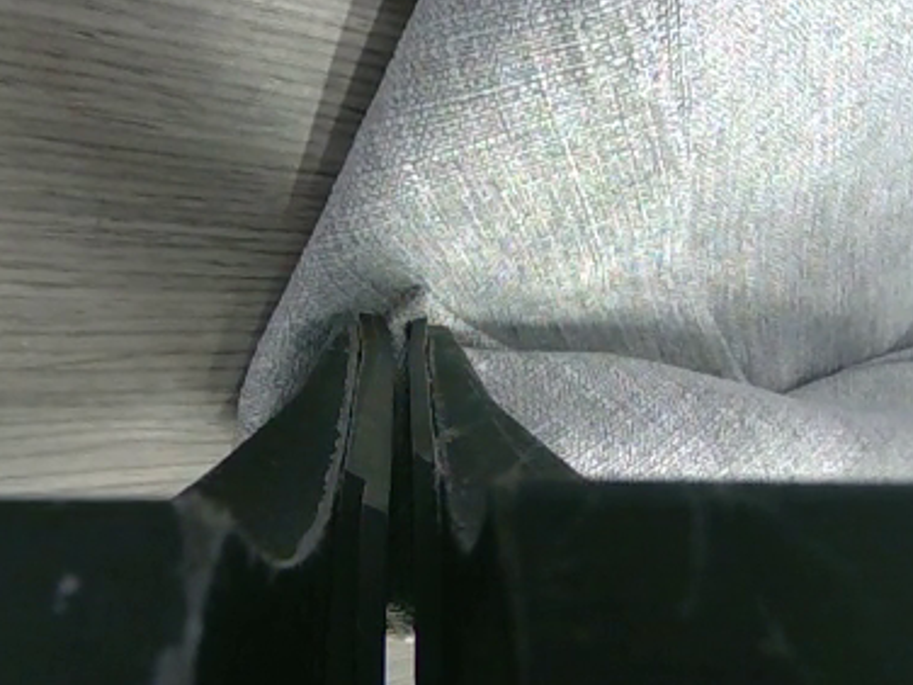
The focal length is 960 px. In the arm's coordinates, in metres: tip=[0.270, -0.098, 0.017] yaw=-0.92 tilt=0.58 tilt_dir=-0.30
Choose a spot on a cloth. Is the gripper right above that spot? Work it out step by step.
Cloth: pixel (751, 151)
Going straight down, the gripper lands at: (378, 314)
Error right in the image ~ 0.077 m
Error up in the image ~ 0.012 m
Image right, in the arm's axes = (cos(yaw), sin(yaw)) = (cos(-0.92), sin(-0.92)) = (0.606, -0.796)
Image up, in the arm's axes = (-sin(yaw), cos(yaw)) = (0.796, 0.606)
Move = error right * image right + error up * image up = 0.077 * (0.606, -0.796) + 0.012 * (0.796, 0.606) = (0.056, -0.054) m
New position = tip + move = (0.270, -0.098) + (0.056, -0.054) = (0.326, -0.152) m
Length of the move = sqrt(0.056**2 + (-0.054)**2) = 0.078 m
Lined up (within 0.02 m)? 0.078 >= 0.02, so no
